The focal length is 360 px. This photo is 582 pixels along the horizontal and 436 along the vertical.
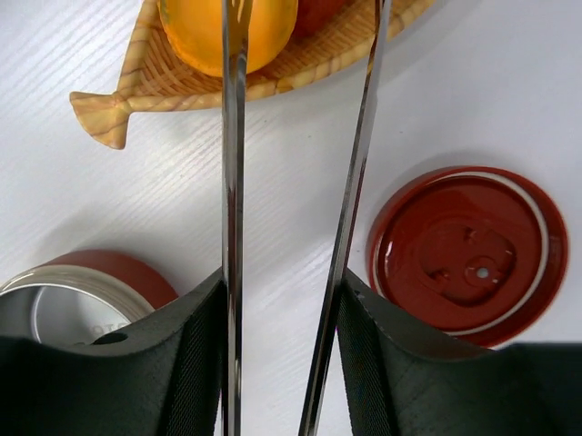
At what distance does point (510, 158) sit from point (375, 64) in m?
0.098

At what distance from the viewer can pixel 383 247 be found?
21.6 cm

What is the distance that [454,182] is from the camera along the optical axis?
207mm

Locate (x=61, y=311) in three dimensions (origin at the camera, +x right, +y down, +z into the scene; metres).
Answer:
(-0.154, 0.060, 0.236)

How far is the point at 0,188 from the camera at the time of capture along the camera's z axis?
224 millimetres

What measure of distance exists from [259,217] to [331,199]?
1.81 inches

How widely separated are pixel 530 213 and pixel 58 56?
11.53 inches

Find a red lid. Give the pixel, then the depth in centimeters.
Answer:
(467, 254), 22.1 centimeters

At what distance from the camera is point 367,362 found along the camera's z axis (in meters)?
0.087

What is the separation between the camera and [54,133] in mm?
215

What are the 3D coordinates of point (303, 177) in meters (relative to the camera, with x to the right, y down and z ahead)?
(0.007, -0.026, 0.217)

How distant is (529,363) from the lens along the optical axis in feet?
0.113

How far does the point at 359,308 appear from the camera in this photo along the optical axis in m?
0.098

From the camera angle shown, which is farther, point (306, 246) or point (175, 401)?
point (306, 246)

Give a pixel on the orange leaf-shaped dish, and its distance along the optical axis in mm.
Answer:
[154, 82], 166 mm

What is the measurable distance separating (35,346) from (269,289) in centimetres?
20.1

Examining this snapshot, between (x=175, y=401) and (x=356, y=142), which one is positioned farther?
(x=356, y=142)

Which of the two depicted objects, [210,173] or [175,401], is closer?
[175,401]

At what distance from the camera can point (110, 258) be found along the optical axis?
0.708 ft
